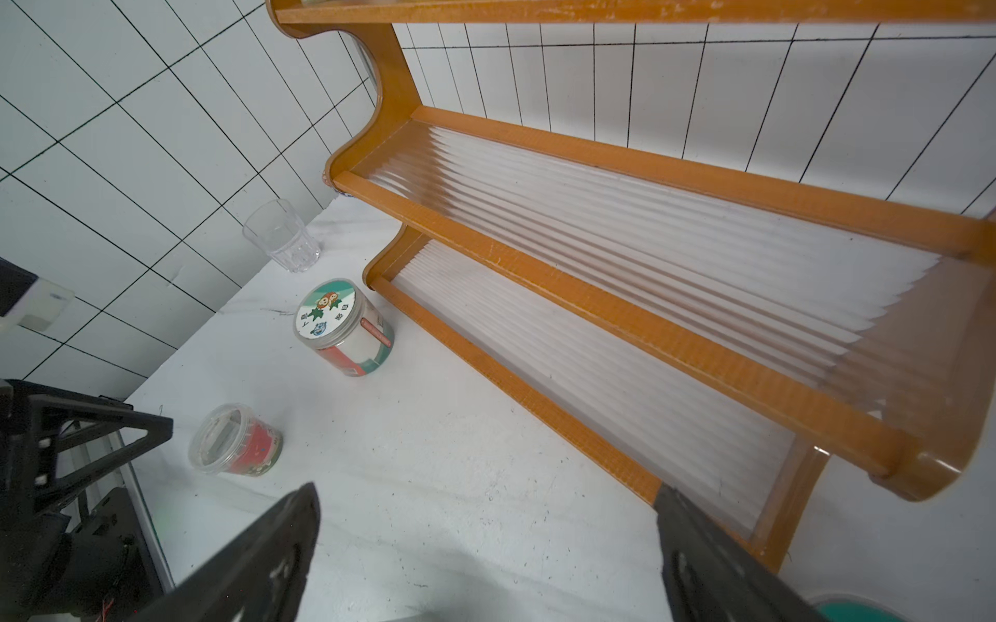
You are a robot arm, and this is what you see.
(1) Give me the depth of the jar at (340, 327).
Solution: 38.0cm
(2) How long is the jar at (340, 327), as best you can tell?
Solution: 11.6cm
